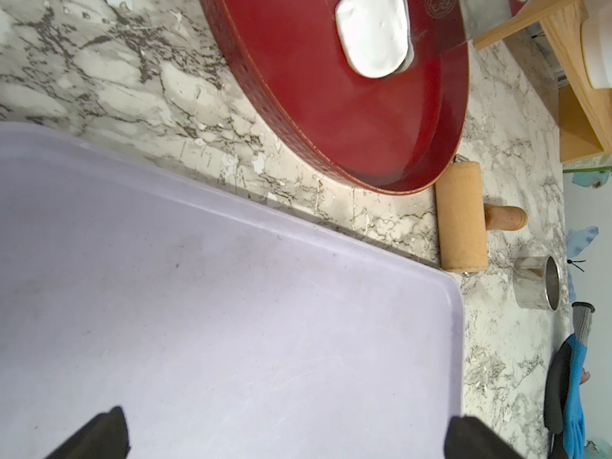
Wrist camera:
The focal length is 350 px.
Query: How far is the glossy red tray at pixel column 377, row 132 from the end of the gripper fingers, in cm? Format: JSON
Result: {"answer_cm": 24.3}
